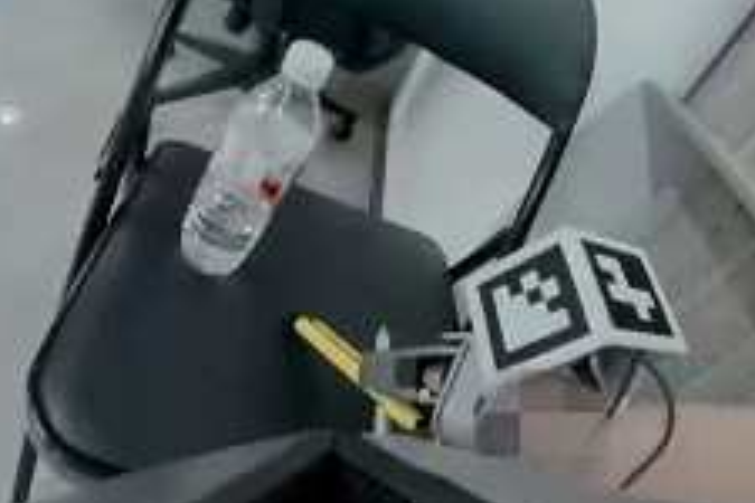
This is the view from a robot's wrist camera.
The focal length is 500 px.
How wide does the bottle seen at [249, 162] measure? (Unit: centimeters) 6.3 cm.
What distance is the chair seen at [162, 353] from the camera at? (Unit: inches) 14.8 in.
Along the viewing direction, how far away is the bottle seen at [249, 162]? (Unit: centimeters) 37.0 cm.
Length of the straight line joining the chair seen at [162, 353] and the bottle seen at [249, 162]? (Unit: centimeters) 16.6 cm.
